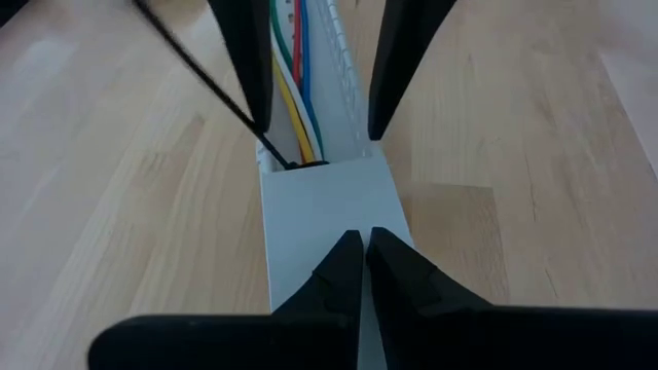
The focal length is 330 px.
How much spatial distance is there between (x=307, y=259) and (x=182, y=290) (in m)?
0.08

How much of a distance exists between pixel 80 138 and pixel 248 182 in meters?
0.12

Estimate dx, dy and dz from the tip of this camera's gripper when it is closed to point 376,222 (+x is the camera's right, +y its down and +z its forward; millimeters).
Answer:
(6, -7, 7)

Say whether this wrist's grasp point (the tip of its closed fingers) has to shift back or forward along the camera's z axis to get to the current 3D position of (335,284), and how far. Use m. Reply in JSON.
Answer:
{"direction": "back", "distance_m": 0.042}

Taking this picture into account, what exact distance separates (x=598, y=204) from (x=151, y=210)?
23.4 centimetres

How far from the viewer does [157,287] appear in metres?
0.16

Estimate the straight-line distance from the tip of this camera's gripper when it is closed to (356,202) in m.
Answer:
0.02

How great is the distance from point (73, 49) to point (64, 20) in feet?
0.15

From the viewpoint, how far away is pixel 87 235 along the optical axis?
0.564 feet

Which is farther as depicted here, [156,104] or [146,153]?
[156,104]

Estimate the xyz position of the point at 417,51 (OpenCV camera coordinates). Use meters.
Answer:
(0.027, -0.043, 0.103)

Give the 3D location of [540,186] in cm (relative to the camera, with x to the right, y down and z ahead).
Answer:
(11.1, -0.1, 17.5)

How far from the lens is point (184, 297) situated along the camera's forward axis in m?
0.15

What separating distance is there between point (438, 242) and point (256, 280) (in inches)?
3.52

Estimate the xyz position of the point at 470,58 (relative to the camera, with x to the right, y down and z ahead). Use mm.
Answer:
(95, -90, 228)

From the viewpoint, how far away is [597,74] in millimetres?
214

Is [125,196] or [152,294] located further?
[125,196]

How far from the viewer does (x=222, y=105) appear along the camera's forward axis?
0.21 meters

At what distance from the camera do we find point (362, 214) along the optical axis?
0.12 meters

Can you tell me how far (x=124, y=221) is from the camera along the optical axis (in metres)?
0.17

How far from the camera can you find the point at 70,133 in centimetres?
21.0

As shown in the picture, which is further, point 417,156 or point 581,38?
point 581,38

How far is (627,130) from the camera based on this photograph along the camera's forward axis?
0.627 feet

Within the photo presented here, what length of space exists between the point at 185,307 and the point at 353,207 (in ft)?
0.31

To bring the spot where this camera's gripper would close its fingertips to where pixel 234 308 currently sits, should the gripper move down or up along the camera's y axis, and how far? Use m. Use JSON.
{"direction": "down", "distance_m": 0.035}

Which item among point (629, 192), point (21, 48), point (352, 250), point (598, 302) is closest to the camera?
point (352, 250)

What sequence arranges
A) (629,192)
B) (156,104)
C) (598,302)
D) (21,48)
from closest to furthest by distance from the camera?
(598,302) → (629,192) → (156,104) → (21,48)
